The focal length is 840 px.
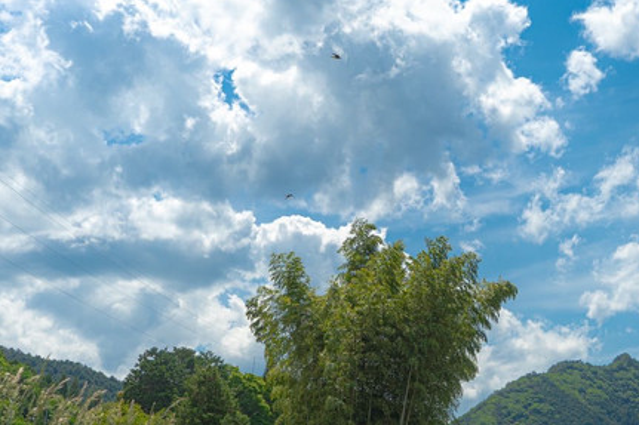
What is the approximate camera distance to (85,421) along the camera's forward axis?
5.12 meters

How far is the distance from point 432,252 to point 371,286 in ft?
5.35

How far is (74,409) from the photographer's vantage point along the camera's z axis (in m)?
5.12

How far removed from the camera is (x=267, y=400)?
40939 millimetres

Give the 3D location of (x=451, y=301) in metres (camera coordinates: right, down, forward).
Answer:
(2.87, 1.92, 17.92)

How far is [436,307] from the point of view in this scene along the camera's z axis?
17.8m

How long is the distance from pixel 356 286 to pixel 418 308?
5.06ft

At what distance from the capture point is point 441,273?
17.8 metres

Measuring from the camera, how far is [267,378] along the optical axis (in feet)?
68.2

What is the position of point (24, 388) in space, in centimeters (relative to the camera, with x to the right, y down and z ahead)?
(-152, 94, 490)

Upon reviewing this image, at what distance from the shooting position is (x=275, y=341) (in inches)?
781

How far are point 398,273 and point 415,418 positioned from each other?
321cm

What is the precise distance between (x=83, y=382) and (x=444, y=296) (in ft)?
42.1

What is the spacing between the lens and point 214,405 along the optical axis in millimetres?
33007

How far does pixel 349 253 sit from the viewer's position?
2086 centimetres

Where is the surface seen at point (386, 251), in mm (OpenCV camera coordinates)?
(1586, 886, 19335)
